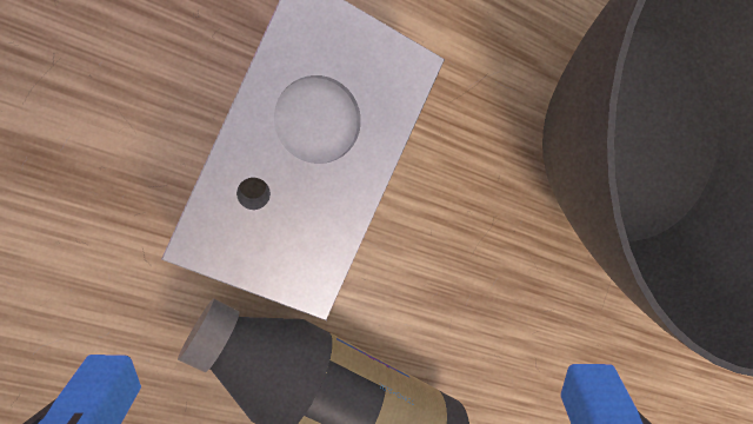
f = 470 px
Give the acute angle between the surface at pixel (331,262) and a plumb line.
about 90°
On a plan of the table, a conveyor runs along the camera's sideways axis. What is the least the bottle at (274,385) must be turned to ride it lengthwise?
about 33°
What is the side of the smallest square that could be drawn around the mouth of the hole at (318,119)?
about 3.5 centimetres
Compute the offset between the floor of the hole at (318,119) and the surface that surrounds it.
about 0.6 centimetres
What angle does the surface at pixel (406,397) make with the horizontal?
about 51°
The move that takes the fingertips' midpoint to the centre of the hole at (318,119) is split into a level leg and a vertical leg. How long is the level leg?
about 6.9 centimetres
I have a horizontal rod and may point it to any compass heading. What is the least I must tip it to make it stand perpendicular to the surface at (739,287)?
about 24°
